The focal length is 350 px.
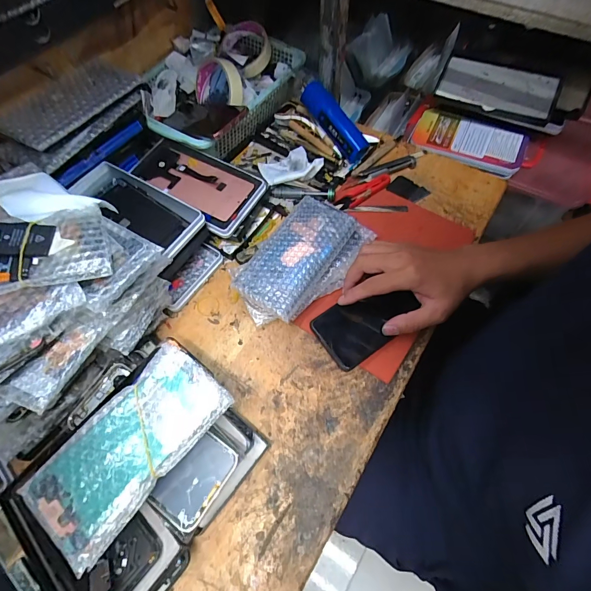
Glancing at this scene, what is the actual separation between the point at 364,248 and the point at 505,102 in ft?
1.14

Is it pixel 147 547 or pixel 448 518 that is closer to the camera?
pixel 147 547

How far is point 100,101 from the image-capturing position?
0.42 meters

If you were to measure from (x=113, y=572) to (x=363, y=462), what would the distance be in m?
0.24

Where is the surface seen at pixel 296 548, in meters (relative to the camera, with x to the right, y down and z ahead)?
(0.001, 0.242, 0.334)

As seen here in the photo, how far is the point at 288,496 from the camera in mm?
354

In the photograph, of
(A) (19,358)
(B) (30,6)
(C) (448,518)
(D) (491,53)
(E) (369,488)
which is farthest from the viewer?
(D) (491,53)

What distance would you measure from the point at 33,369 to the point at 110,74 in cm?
37.8

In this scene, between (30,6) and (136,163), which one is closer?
(30,6)

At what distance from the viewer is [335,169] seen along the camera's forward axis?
0.53 metres

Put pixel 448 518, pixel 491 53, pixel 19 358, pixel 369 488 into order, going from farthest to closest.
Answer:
1. pixel 491 53
2. pixel 369 488
3. pixel 448 518
4. pixel 19 358

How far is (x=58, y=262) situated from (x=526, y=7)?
515mm

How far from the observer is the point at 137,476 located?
292 millimetres

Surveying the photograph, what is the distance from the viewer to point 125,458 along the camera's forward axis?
299mm

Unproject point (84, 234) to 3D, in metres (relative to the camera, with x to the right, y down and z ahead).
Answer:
(-0.190, -0.055, 0.315)

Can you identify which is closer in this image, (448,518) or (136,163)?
(448,518)

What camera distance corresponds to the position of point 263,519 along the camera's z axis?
34.4 cm

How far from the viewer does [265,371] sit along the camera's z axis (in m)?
0.41

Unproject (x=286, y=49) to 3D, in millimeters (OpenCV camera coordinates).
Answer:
(-15, -396, 562)

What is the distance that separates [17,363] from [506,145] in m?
0.68

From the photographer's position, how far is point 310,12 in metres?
0.69

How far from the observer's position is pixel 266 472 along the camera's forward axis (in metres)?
0.36

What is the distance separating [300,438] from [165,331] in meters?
0.21
